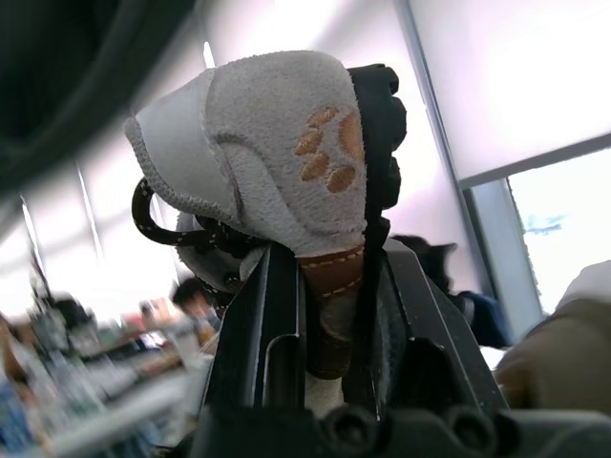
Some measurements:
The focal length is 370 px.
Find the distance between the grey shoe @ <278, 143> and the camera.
About 73 millimetres
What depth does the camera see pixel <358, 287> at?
About 79 millimetres
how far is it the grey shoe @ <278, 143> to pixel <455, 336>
About 48 millimetres
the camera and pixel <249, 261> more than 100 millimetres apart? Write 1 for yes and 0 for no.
0
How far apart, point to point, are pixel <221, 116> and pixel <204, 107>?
About 5 millimetres
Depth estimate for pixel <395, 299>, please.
About 67 millimetres
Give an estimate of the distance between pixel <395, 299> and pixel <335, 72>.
About 46 millimetres
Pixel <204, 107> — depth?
About 76 millimetres
